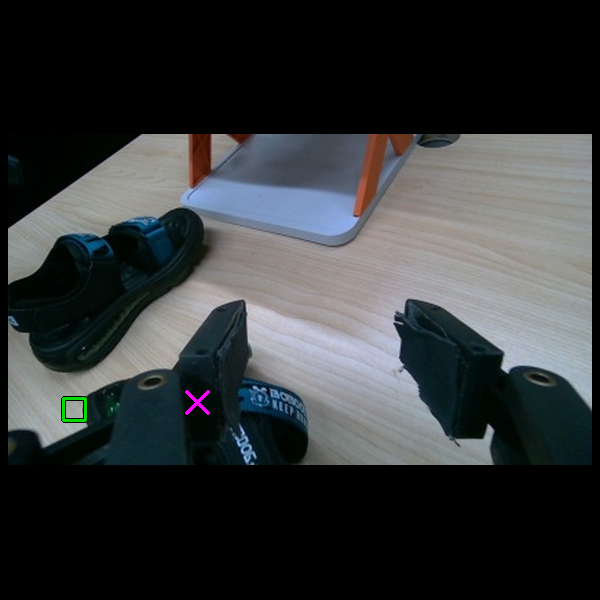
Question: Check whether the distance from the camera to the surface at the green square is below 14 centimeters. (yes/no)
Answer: no

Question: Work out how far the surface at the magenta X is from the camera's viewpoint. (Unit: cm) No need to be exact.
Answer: roughly 7 centimeters

